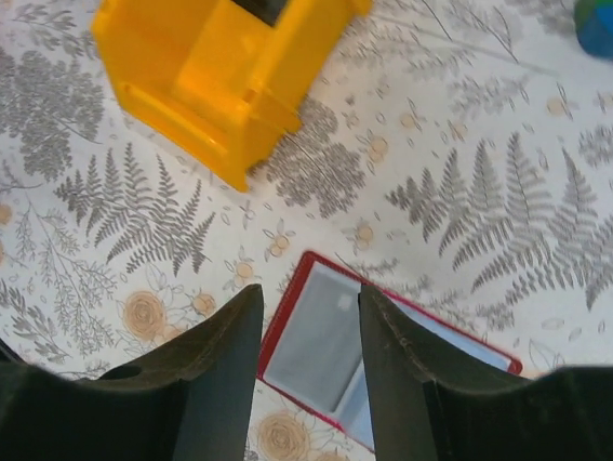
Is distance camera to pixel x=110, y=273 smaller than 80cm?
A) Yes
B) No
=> A) Yes
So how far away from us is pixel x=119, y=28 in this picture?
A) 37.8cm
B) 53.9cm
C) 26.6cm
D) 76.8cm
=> C) 26.6cm
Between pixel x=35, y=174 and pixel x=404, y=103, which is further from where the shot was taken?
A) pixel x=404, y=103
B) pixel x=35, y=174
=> B) pixel x=35, y=174
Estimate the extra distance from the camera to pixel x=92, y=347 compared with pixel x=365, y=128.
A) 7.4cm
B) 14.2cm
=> A) 7.4cm
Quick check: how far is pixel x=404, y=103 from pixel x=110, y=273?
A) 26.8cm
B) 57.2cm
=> A) 26.8cm
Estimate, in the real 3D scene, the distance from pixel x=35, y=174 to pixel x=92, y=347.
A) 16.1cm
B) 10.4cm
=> A) 16.1cm
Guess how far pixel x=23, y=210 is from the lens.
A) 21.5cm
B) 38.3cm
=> B) 38.3cm
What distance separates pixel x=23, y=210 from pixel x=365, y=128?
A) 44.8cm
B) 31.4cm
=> B) 31.4cm
